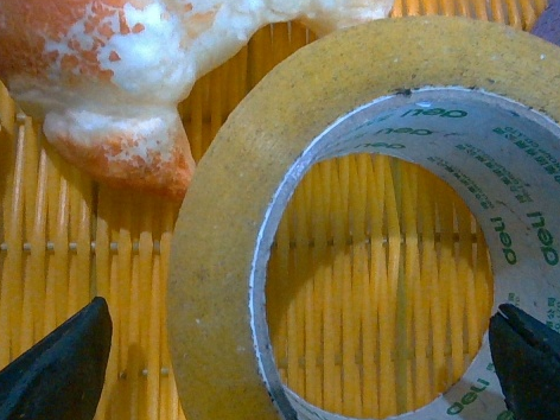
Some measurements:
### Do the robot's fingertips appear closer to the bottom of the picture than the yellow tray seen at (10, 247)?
yes

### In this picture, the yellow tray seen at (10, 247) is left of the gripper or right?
left

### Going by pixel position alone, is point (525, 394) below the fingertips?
yes

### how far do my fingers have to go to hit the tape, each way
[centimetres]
right: 4.6cm, up: 3.8cm, forward: 1.3cm

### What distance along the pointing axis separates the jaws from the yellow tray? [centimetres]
2.6cm

